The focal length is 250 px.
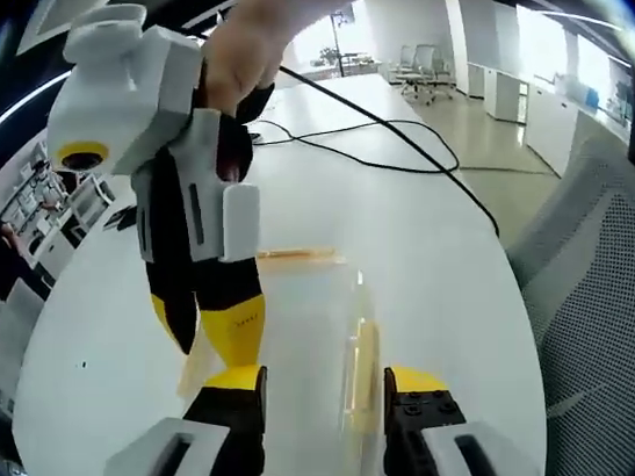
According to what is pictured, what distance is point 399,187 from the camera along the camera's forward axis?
1.100 feet

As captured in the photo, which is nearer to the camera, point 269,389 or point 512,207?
point 269,389

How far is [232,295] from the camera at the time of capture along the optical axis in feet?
0.34

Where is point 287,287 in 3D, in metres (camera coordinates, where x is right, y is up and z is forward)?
(-0.032, -0.051, 0.251)

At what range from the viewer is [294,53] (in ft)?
11.69

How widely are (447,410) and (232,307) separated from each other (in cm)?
9.8

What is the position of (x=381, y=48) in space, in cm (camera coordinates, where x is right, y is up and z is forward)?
(108.5, 343.8, 331.9)

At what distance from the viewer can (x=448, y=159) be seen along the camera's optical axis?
371mm

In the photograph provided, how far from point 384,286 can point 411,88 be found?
451.4 cm

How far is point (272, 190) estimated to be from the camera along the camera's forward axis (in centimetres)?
40.7

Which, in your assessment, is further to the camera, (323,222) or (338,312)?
(323,222)

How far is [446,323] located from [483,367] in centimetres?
5.3

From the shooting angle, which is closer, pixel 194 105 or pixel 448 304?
pixel 194 105

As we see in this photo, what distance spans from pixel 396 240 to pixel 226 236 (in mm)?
210

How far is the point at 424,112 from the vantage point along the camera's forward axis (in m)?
3.01

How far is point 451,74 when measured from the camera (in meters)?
3.56

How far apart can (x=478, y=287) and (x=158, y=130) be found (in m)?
0.27

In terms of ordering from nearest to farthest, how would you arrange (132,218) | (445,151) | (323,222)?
(323,222), (445,151), (132,218)

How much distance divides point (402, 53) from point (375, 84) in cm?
350.7

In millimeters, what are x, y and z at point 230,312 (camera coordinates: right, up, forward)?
(-40, -34, 104)

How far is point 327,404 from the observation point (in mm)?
157

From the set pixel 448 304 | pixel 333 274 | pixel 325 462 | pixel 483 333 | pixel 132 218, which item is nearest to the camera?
pixel 325 462

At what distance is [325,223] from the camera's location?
0.31 metres
